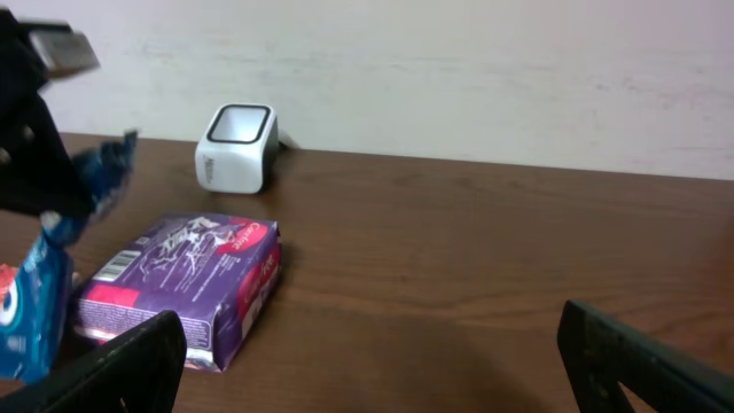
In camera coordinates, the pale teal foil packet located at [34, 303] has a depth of 0.234 m.
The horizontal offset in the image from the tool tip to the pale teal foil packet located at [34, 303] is 0.209 m left.
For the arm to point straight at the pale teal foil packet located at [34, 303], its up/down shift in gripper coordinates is 0.083 m down.
